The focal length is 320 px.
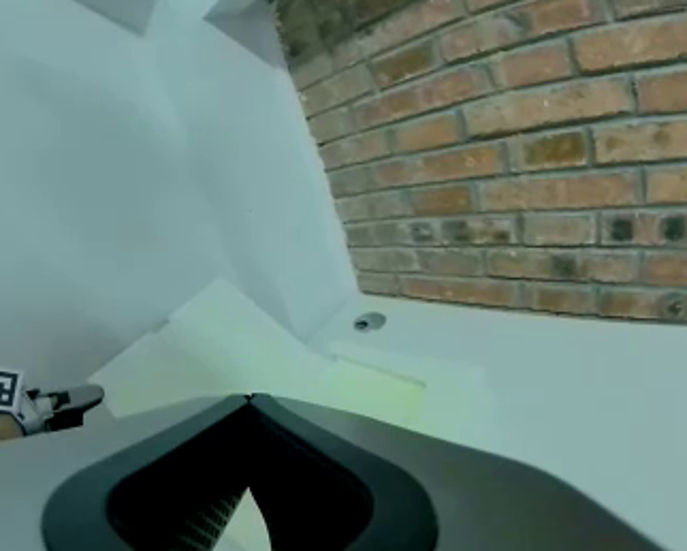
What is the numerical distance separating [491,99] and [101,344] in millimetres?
786

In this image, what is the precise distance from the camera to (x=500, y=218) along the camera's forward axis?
20.19 inches

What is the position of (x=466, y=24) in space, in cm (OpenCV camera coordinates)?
(19.5, -34.4, 38.6)

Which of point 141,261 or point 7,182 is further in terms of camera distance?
point 141,261

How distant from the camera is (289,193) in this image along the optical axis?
624mm

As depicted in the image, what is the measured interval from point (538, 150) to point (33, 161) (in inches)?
32.00

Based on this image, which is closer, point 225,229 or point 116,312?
point 116,312

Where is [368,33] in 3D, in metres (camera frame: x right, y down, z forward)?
(0.061, -0.398, 0.462)

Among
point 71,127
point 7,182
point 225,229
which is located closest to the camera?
point 7,182

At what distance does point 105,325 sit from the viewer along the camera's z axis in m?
0.499

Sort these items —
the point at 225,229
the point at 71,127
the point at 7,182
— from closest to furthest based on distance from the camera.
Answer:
the point at 7,182
the point at 71,127
the point at 225,229

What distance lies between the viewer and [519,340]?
516 mm

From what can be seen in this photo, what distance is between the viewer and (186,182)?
1.961 ft

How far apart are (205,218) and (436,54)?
0.538 m

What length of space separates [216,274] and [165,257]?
127mm

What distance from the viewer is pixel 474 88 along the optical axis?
0.432 meters

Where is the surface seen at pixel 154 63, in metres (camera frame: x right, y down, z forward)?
(-0.366, -0.439, 0.494)

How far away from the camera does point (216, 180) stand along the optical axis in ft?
1.912

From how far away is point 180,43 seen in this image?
440 mm

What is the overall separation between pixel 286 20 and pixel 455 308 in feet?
2.140

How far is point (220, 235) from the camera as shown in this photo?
2.177 ft

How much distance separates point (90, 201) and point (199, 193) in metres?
0.230

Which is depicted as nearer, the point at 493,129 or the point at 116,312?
the point at 493,129
